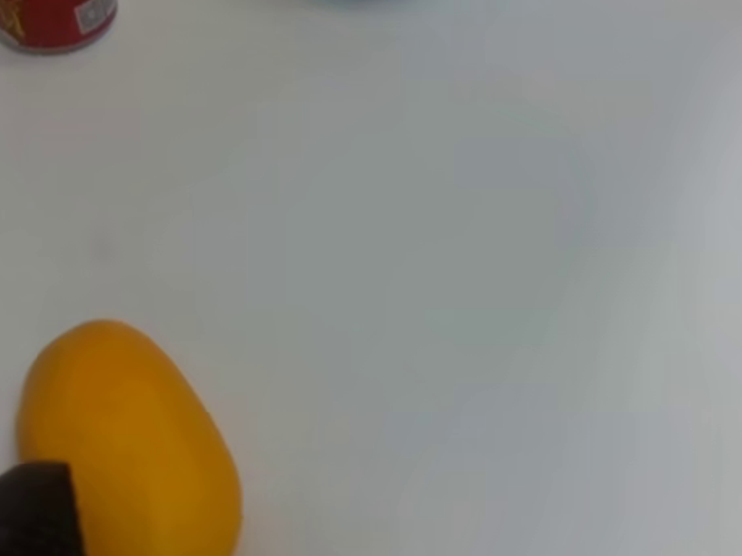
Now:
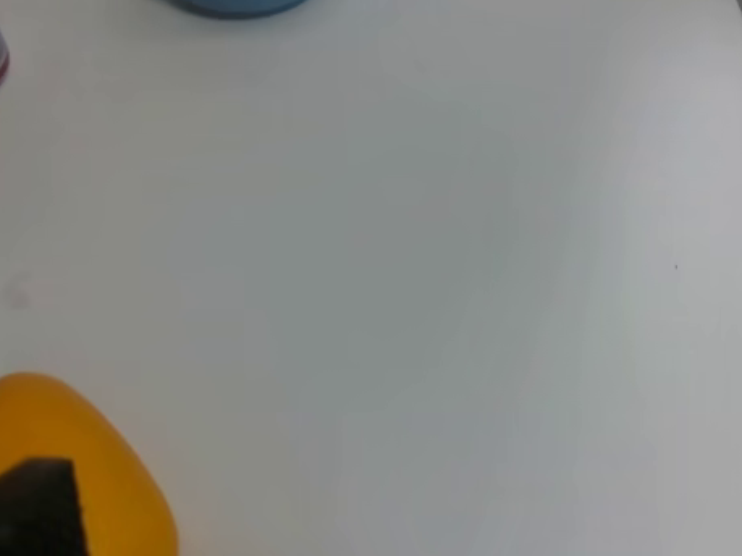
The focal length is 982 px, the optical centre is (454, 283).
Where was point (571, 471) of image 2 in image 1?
[632, 483]
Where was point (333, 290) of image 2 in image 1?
[412, 274]
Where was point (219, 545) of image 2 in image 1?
[279, 510]
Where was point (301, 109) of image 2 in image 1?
[397, 91]
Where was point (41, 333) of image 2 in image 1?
[126, 282]
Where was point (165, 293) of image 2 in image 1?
[249, 257]
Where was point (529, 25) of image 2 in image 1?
[631, 32]
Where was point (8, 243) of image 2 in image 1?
[102, 190]
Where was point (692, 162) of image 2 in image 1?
out of view
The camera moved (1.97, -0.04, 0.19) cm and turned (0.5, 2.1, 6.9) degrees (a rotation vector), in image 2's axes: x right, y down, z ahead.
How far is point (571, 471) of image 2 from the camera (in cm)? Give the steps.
Same point in image 1: (632, 483)
Lens distortion: small
Without the rotation = (632, 483) rotated by (-0.5, -2.1, -6.9) degrees = (618, 470)
Disparity in x = 618 - 571 = 47 px
Pixels from centre = 618 - 454 = 164 px
Depth = (focal length * move right - pixels from centre * move ahead) / disparity = (982 * 1.97 - 164 * 0.19) / 47 = (1934.54 - 31.16) / 47 = 1903.38 / 47 = 40.5 cm
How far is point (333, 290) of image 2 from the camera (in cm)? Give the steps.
Same point in image 1: (412, 274)
Lens distortion: small
Without the rotation = (412, 274) rotated by (-0.5, -2.1, -6.9) degrees = (376, 290)
Disparity in x = 376 - 333 = 43 px
Pixels from centre = 376 - 454 = -78 px
Depth = (focal length * move right - pixels from centre * move ahead) / disparity = (982 * 1.97 - (-78) * 0.19) / 43 = (1934.54 - (-14.82)) / 43 = 1949.36 / 43 = 45.3 cm
